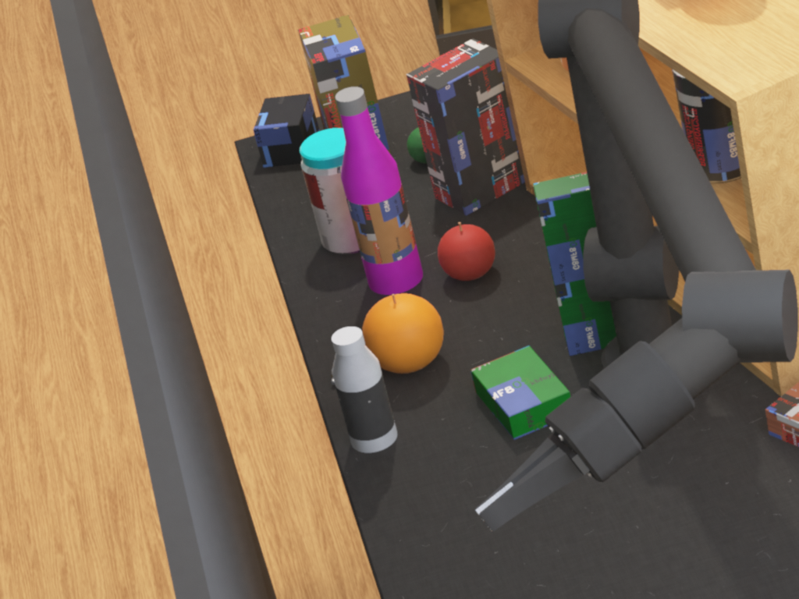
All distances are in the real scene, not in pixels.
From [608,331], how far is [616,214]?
21.0 cm

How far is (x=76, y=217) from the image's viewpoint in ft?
14.37

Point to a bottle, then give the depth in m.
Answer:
[362, 392], 2.413 m

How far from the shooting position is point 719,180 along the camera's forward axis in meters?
2.40

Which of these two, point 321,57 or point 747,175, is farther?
point 321,57

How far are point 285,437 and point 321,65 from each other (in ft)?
3.30

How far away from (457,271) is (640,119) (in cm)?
58.4

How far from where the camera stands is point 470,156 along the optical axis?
9.016 feet

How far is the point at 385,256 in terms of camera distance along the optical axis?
2.65 metres

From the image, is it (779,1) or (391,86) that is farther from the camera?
(391,86)

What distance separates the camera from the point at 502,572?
2.26 m

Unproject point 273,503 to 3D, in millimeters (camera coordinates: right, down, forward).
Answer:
(-180, 291, 3586)

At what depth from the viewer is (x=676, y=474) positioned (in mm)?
2327

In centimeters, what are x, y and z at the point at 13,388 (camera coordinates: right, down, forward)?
(-61.0, 14.0, 397.4)

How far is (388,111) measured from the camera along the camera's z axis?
3.01 m

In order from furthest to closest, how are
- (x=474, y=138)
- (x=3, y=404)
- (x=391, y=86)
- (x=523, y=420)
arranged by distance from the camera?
(x=391, y=86), (x=3, y=404), (x=474, y=138), (x=523, y=420)

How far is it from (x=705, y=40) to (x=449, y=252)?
17.34 inches

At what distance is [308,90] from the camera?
4586 millimetres
